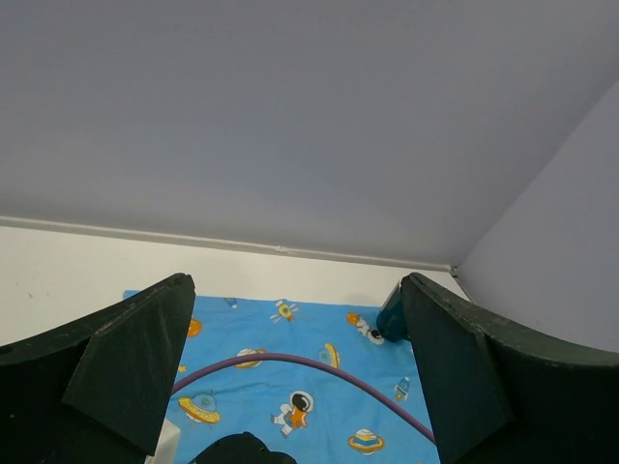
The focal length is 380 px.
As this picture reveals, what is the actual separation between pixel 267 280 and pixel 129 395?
24.50 inches

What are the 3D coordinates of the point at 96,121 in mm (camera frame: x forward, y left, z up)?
(549, 317, 170)

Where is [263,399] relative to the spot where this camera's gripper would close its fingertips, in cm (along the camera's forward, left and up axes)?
(37.5, 6.2, -21.0)

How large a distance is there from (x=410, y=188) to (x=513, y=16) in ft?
1.139

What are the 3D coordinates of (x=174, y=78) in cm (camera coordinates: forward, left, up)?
(54.0, 19.8, 22.8)

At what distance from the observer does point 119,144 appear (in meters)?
0.582

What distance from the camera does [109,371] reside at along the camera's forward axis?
0.293ft

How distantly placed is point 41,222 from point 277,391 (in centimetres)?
47.0

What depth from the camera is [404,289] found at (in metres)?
0.149

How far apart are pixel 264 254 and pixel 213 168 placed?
0.685 ft

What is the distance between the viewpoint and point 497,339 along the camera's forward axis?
79mm

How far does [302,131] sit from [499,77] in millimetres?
379

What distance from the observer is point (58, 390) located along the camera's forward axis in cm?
7.2

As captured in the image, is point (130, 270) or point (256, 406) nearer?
point (256, 406)

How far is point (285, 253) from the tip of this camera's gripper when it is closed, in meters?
0.666

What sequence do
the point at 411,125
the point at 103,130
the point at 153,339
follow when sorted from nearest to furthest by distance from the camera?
1. the point at 153,339
2. the point at 103,130
3. the point at 411,125

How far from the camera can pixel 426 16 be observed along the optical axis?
578mm

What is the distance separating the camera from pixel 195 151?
0.626 metres

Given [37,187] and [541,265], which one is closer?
[37,187]

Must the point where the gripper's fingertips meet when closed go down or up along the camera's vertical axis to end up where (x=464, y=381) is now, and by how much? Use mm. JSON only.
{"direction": "down", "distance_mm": 19}

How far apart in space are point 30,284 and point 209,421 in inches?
12.27

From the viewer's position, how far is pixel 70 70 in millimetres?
497

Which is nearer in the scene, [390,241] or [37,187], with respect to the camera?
[37,187]

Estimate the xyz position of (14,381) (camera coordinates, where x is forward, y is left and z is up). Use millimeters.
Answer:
(61, 49, -24)

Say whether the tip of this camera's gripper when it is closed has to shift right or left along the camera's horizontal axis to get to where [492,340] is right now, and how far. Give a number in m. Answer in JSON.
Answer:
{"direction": "right", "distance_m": 0.044}

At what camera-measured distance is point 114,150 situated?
0.586 m

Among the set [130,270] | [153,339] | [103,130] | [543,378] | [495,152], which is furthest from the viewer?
[495,152]
